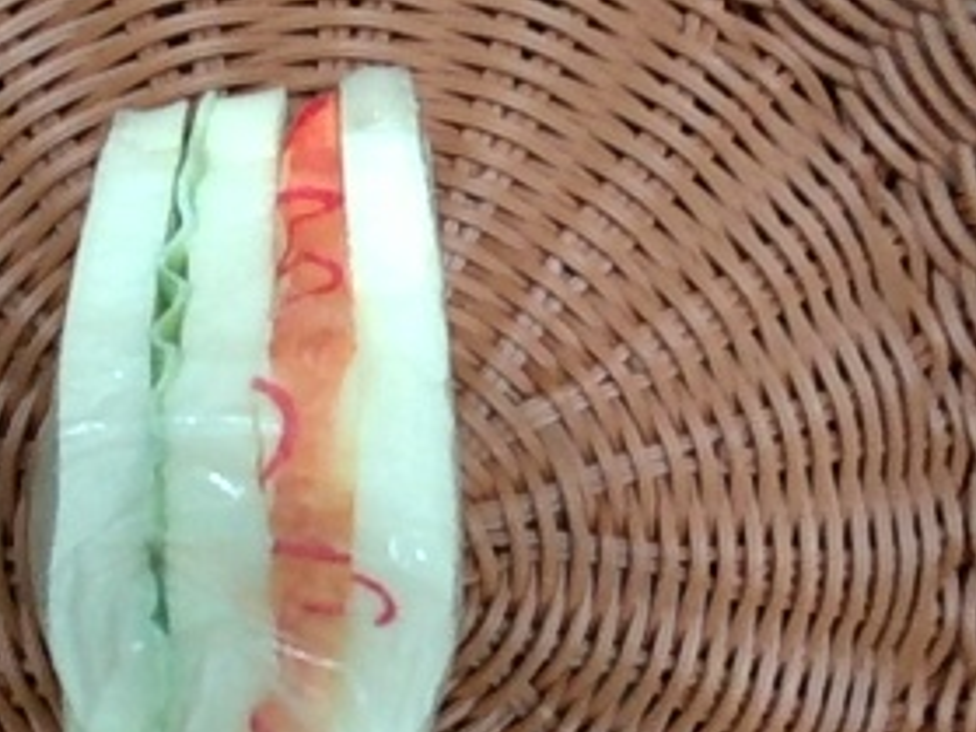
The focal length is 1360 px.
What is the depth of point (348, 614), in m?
0.158
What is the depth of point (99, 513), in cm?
16.6
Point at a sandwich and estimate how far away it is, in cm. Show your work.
Location: (257, 502)
Endpoints: (57, 670), (446, 670)
Span in the image = 446 - 57 = 389 px
Real span ~ 4.5 cm
Distance = focal length * real span / span in the image = 1360 * 4.5 / 389 = 15.7 cm
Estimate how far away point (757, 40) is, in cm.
22.0
